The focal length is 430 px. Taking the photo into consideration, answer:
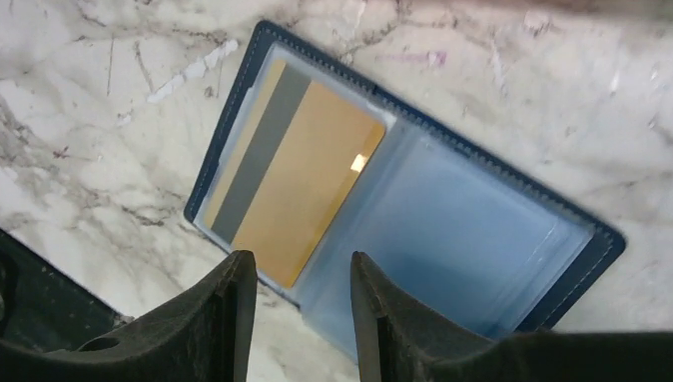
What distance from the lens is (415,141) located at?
16.4 cm

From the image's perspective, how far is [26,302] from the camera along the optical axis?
11.32 inches

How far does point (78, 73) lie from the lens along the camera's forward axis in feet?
0.757

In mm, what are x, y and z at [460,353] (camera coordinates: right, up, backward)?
(19, -24, -65)

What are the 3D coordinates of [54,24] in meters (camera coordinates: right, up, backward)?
(-0.155, 0.091, -0.231)

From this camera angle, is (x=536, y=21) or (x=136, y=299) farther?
(x=136, y=299)

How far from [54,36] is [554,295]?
274mm

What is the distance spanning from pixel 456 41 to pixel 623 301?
0.351 feet

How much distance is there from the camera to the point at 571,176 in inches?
5.94

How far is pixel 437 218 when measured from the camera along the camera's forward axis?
16.4 centimetres

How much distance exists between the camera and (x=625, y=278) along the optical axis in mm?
149

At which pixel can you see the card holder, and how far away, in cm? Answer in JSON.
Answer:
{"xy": [470, 235], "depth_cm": 16.0}

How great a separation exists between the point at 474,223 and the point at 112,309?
218 mm

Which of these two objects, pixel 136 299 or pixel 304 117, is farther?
pixel 136 299

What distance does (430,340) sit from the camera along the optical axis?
0.073 m

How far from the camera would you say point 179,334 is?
76mm

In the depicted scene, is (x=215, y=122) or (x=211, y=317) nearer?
(x=211, y=317)

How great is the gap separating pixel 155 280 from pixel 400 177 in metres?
0.153

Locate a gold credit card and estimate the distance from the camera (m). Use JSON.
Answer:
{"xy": [311, 189], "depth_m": 0.179}
